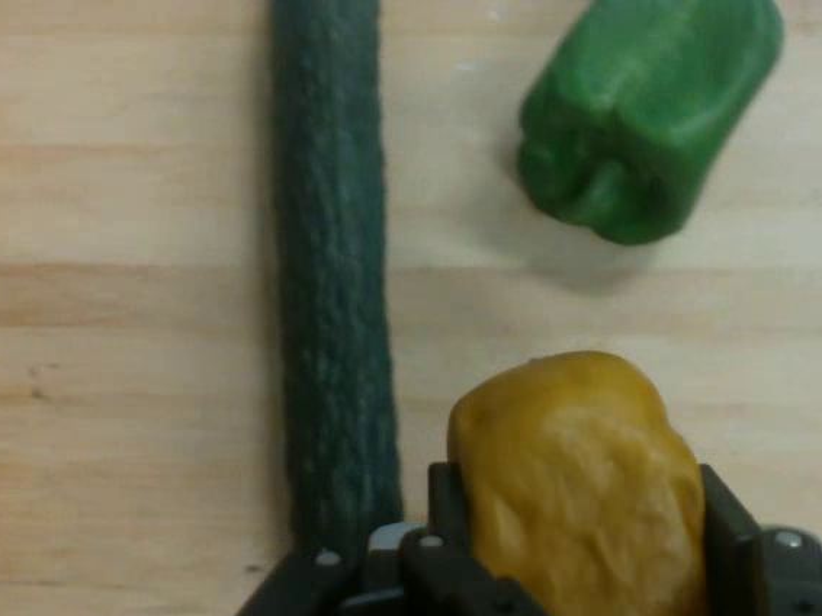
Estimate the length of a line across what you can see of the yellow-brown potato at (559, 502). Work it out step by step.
Real size ≈ 4.1 cm
Opposite edges: (471, 510), (703, 491)
Size in the image = √((703 − 471)² + (510 − 491)²) = 233 px
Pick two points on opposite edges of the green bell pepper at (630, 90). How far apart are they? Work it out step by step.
Real size ≈ 5.7 cm
Opposite edges: (556, 48), (724, 144)
Size in the image = √((724 − 556)² + (144 − 48)²) = 193 px
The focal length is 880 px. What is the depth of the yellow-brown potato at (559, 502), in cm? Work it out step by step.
Distance = focal length × real size ÷ size in the image = 880 × 4.1 ÷ 233 = 15.5 cm
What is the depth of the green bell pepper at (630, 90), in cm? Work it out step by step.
Distance = focal length × real size ÷ size in the image = 880 × 5.7 ÷ 193 = 26.0 cm
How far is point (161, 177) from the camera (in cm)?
31.7
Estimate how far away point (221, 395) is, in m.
0.297
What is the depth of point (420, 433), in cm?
29.2
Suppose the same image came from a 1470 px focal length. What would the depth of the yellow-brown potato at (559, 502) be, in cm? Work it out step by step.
Distance = focal length × real size ÷ size in the image = 1470 × 4.1 ÷ 233 = 25.9 cm
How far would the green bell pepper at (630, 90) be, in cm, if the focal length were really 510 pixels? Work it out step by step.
Distance = focal length × real size ÷ size in the image = 510 × 5.7 ÷ 193 = 15.1 cm
